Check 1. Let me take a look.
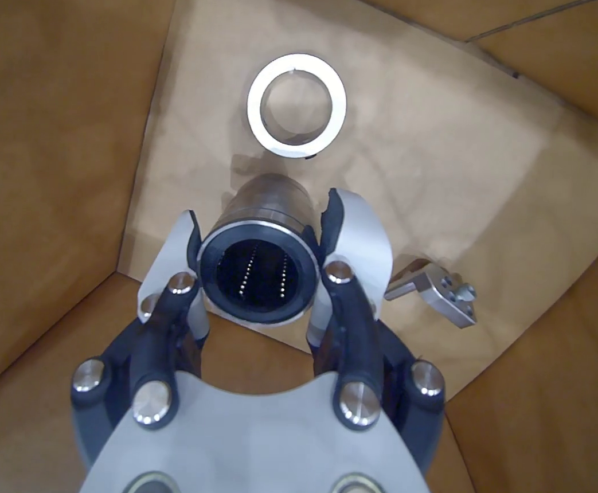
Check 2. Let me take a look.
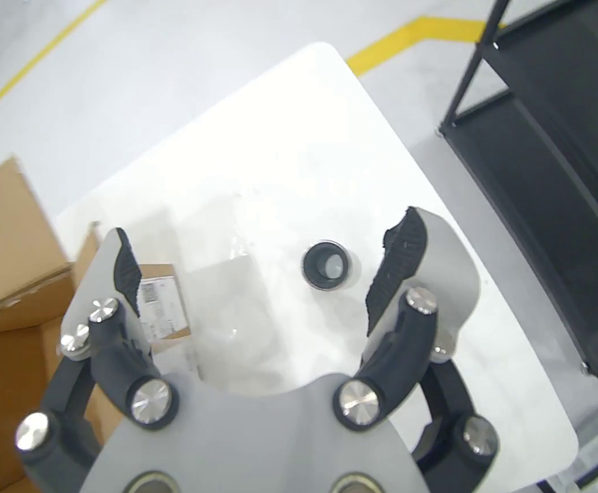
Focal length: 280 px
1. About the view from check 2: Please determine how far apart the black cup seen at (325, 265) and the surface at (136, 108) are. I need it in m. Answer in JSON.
{"result_m": 1.381}
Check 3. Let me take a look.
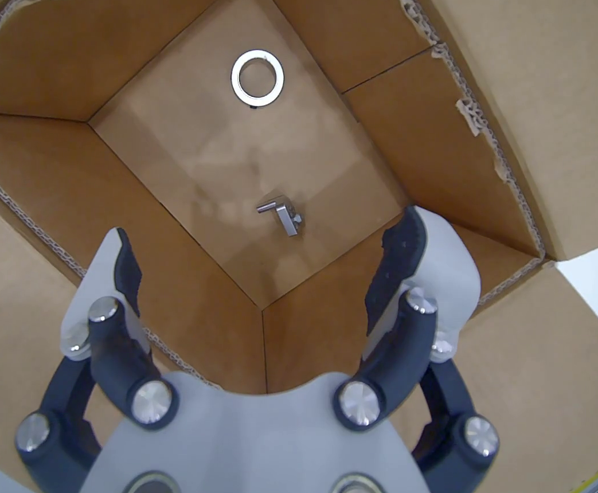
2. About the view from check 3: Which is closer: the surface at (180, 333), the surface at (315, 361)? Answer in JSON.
{"result": "surface at (180, 333)"}
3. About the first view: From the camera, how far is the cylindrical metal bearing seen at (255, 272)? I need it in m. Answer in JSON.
{"result_m": 0.114}
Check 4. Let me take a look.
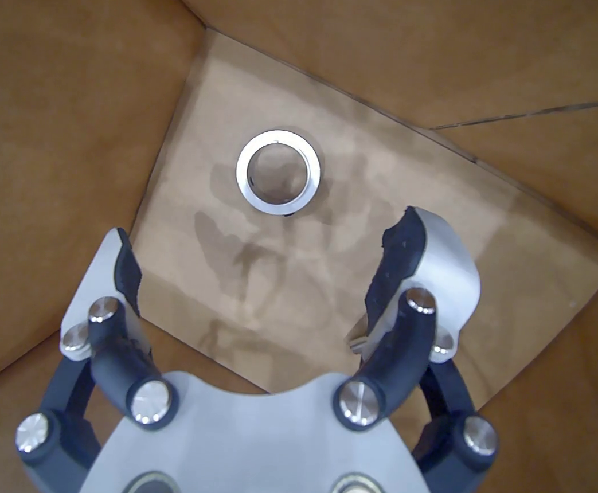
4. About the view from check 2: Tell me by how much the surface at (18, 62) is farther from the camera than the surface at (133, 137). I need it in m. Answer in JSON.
{"result_m": 0.274}
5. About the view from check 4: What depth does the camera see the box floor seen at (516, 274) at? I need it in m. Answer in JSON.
{"result_m": 0.177}
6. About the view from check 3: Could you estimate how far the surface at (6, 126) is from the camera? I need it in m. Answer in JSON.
{"result_m": 0.140}
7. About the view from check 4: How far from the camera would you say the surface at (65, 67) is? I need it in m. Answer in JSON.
{"result_m": 0.077}
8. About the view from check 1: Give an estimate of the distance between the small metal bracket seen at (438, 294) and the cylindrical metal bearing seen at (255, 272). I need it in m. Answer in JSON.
{"result_m": 0.112}
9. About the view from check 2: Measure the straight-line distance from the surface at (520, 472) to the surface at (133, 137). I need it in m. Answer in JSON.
{"result_m": 1.541}
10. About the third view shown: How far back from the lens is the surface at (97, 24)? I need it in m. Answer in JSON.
{"result_m": 0.140}
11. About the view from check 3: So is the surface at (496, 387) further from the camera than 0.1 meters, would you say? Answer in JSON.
{"result": true}
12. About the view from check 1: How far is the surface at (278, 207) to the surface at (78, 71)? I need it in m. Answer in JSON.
{"result_m": 0.091}
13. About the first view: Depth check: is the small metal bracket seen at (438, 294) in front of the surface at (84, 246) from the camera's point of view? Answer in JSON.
{"result": false}
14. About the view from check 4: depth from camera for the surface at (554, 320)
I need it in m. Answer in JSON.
{"result_m": 0.186}
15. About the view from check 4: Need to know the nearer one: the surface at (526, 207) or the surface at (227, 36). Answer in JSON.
{"result": "surface at (227, 36)"}
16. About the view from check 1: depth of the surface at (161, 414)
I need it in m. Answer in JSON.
{"result_m": 0.055}
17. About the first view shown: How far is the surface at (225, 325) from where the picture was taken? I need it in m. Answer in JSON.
{"result_m": 0.207}
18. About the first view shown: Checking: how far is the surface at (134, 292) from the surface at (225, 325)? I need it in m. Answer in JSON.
{"result_m": 0.071}
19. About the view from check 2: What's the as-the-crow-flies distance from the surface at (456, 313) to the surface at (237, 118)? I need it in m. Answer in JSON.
{"result_m": 0.394}
